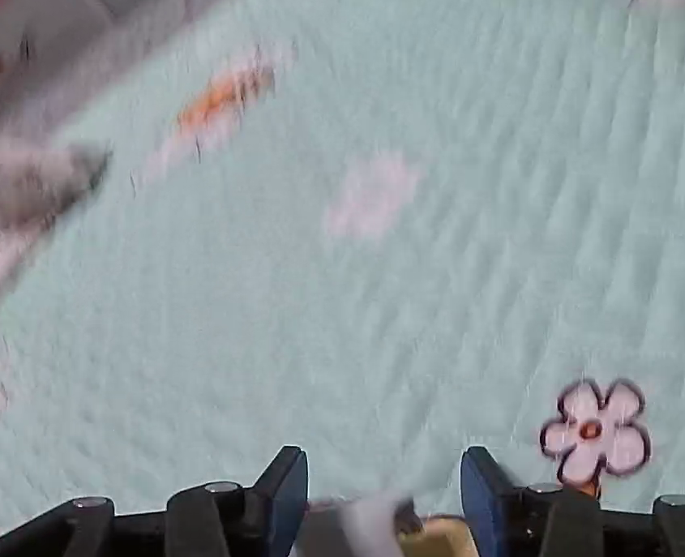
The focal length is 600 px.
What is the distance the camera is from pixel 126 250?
14.75 inches

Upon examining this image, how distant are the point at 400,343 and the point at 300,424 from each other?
0.04m

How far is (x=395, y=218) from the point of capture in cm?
24.7

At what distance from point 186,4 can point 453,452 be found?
106.8 centimetres

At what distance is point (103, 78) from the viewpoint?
94.5 centimetres

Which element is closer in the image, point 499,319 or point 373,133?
point 499,319

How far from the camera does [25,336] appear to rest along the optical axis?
0.38 meters

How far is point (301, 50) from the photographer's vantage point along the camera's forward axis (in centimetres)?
45.9

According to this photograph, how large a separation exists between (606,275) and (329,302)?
0.11 m

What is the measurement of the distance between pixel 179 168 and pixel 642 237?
33.5cm

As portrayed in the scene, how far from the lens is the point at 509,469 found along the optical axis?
148 mm

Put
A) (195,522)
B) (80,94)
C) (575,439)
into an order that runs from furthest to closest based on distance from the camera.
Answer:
(80,94)
(575,439)
(195,522)

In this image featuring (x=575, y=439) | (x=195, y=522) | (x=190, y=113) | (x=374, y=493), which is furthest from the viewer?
(x=190, y=113)

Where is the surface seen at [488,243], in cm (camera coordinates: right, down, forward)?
(5.2, -1.3, 21.0)

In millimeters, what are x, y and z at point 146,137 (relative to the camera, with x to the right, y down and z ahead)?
(-183, -132, 531)

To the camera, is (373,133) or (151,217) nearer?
(373,133)

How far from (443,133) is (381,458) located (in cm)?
15.8

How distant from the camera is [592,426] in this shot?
143 millimetres

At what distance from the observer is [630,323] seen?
0.16 metres

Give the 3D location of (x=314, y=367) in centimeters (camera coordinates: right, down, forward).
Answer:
(-1.0, 3.2, 21.5)

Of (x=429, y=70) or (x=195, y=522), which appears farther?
(x=429, y=70)

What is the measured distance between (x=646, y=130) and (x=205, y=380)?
201 millimetres

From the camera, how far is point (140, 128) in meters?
0.56
